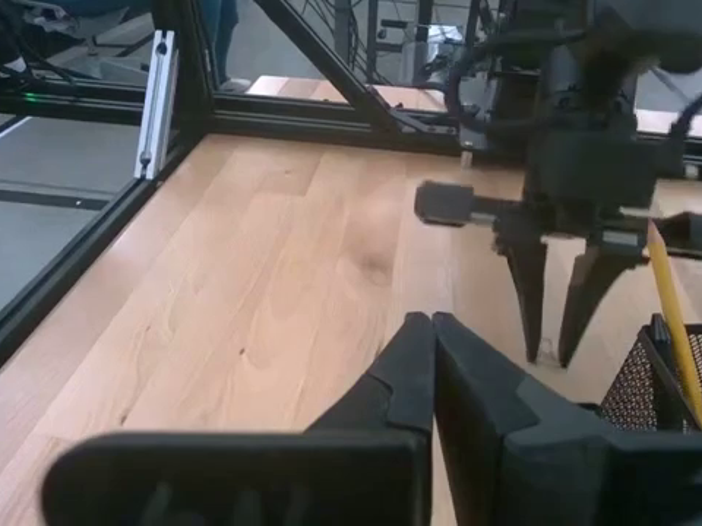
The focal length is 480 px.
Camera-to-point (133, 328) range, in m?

Approx. 0.332m.

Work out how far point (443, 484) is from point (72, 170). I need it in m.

Approx. 2.265m.

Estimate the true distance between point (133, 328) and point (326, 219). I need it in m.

Approx. 0.178m.

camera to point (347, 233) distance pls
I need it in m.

Approx. 0.412m.

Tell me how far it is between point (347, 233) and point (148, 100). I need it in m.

Approx. 0.250m.

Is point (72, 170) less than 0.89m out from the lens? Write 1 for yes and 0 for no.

0

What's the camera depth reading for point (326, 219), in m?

Approx. 0.428m.

